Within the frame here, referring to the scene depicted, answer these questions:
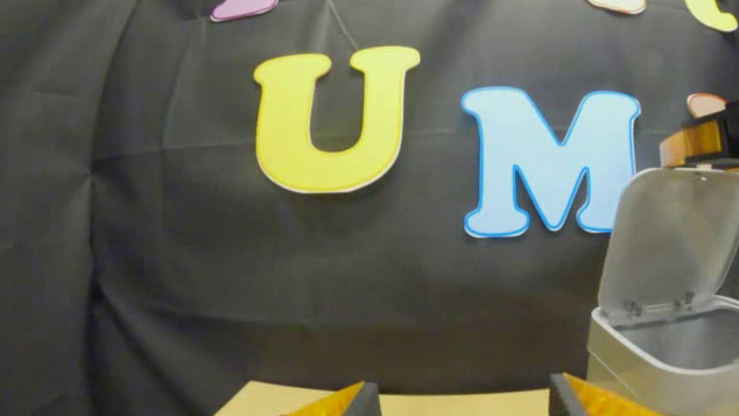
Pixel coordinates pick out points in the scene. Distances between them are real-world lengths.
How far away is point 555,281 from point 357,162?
47.0 centimetres

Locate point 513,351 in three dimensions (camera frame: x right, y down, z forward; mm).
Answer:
(283, 337, 670)

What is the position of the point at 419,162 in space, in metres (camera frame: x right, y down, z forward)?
(0.092, -0.098, 0.697)

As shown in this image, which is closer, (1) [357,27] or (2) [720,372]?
(2) [720,372]

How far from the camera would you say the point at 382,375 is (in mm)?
708

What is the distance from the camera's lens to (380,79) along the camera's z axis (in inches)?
27.79

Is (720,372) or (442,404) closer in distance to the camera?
(720,372)

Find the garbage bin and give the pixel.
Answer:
(699,368)

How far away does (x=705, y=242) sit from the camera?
1.119ft

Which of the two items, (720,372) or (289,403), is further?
(289,403)

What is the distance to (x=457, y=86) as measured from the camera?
692 mm

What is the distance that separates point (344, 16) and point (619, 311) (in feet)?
2.695

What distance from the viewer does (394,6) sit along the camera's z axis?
0.718 m

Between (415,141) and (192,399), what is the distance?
0.894 m

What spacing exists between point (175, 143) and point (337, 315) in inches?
21.94

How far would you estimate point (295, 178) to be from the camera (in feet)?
2.378

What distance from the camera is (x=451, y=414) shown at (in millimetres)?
606

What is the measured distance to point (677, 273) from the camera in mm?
360
